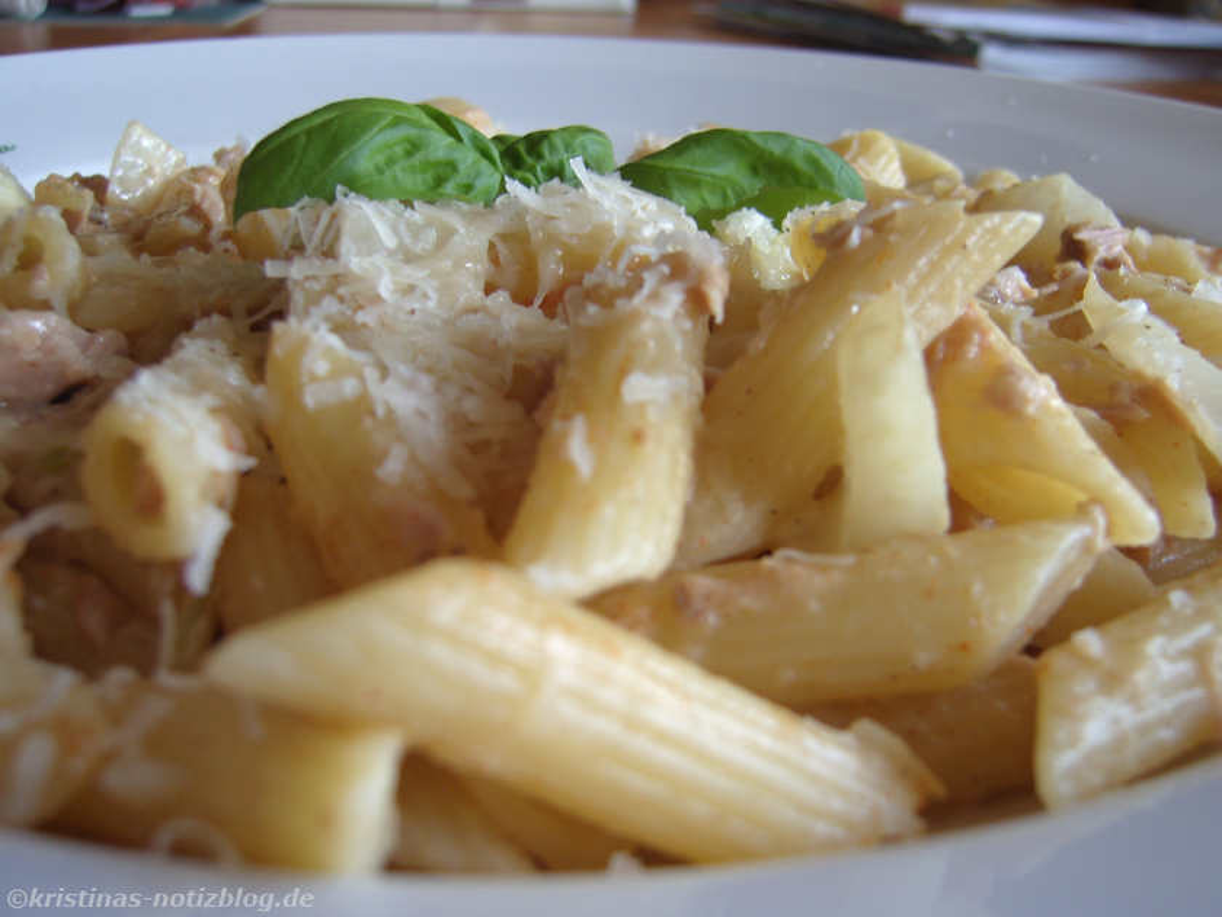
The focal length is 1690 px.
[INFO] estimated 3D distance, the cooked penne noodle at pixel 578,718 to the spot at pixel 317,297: 54 millimetres.
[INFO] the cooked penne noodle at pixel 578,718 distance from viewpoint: 127 millimetres.
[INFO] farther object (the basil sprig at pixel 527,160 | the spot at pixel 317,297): The basil sprig at pixel 527,160.
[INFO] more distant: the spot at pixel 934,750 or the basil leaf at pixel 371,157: The basil leaf at pixel 371,157.
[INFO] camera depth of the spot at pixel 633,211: 173 millimetres.
